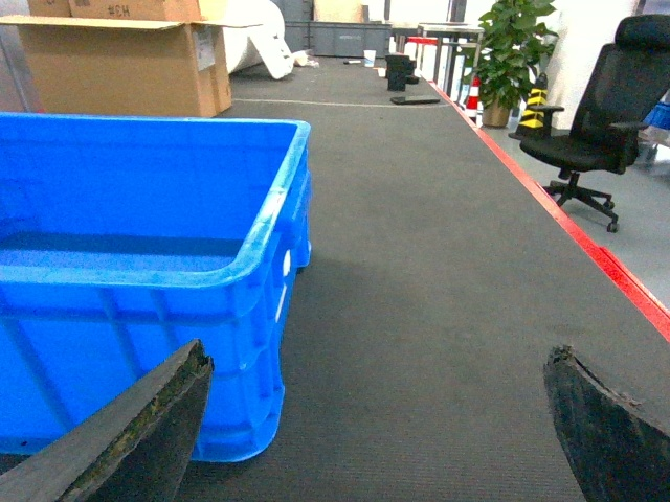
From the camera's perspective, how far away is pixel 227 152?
499 millimetres

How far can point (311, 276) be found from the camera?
52.4cm

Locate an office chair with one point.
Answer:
(602, 115)

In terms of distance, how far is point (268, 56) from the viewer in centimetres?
182.9

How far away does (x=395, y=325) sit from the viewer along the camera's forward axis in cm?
44.7

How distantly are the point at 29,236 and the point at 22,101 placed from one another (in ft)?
3.10

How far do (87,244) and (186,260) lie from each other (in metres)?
0.15

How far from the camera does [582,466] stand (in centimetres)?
8.8

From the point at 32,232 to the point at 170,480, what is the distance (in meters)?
0.63

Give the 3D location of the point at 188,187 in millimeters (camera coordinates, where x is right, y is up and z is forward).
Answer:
(-192, 91, 527)

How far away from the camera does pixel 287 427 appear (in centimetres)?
33.7

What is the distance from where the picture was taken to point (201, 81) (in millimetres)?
1131

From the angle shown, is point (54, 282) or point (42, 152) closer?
point (54, 282)

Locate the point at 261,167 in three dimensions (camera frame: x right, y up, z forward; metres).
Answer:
(-0.098, 0.111, 0.509)

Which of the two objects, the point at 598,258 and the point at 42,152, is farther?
the point at 598,258

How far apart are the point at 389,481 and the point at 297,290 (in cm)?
24.7

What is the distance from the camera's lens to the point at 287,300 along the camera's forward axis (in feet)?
1.43

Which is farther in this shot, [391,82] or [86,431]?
[391,82]
